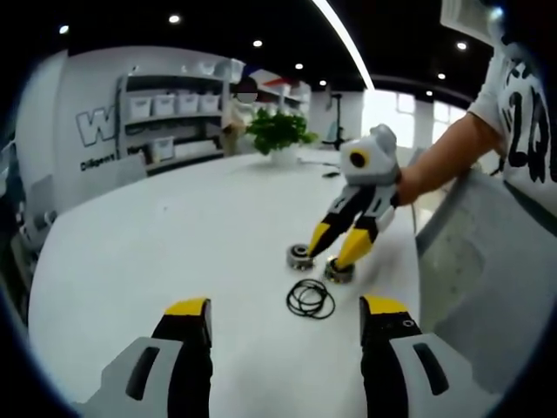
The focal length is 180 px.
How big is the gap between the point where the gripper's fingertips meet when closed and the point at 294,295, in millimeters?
103

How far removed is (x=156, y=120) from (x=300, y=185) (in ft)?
6.94

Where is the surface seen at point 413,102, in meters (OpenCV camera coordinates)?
(3.336, -2.919, 3.252)

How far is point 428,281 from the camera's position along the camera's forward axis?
21.9 cm

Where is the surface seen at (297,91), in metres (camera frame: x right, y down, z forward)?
(0.301, -2.904, 3.632)

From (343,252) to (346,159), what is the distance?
129 mm

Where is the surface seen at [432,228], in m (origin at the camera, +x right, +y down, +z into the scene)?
(0.306, 0.027, 0.296)

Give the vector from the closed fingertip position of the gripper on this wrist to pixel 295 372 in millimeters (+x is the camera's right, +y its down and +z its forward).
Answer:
(6, 82, 7)

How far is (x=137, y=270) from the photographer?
223mm

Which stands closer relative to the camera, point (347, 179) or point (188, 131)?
point (347, 179)

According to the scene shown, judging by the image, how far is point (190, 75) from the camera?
1.57m

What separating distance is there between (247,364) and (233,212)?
341 mm

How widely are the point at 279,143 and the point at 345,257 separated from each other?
0.76m

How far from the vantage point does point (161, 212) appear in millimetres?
427

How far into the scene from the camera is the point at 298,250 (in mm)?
268

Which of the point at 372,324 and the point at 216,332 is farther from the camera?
the point at 216,332

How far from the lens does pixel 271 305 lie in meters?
0.20

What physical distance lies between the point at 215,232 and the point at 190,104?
2.27 meters

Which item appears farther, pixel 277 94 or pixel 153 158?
pixel 277 94

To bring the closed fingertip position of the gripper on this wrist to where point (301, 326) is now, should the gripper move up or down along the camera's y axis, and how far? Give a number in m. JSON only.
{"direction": "down", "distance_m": 0.059}

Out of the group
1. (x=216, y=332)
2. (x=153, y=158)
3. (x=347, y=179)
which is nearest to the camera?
(x=216, y=332)

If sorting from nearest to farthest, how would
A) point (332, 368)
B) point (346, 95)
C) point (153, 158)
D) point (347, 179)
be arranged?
point (332, 368) → point (347, 179) → point (153, 158) → point (346, 95)

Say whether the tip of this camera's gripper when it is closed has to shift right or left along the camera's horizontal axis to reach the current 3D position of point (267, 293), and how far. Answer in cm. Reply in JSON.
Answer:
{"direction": "left", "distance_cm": 2.4}

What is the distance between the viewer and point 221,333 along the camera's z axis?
0.16m

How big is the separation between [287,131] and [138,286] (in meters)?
0.82

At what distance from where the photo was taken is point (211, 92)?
223.3cm

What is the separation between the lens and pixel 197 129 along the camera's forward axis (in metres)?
2.45
